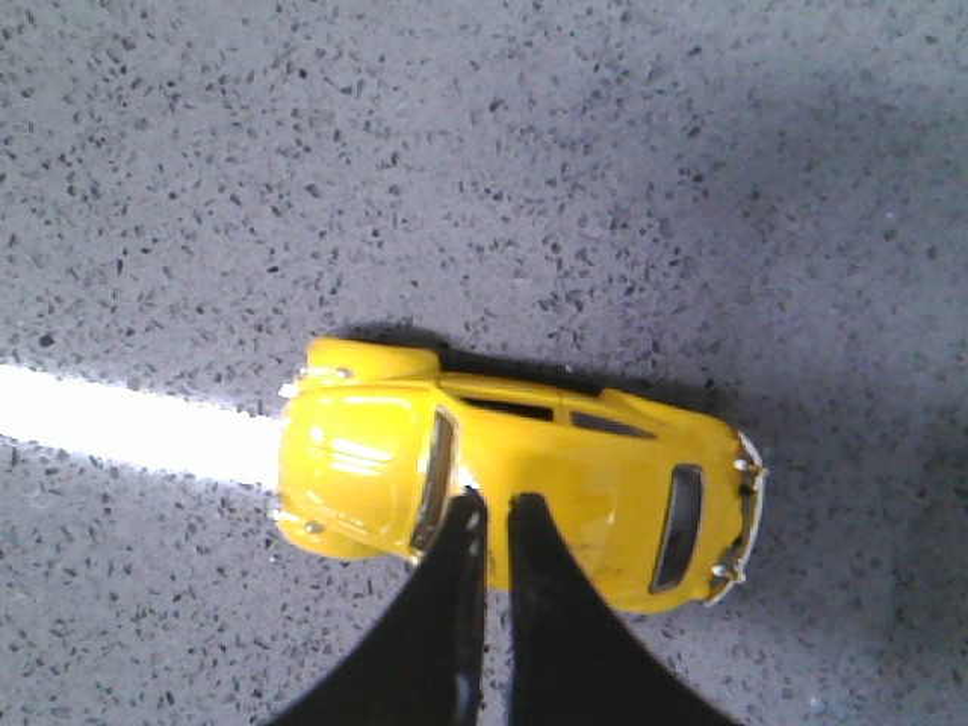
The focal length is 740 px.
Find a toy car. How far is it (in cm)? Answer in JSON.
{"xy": [651, 484], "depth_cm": 14.8}
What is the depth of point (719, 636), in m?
0.186
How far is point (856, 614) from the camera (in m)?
0.186
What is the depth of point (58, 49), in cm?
17.9
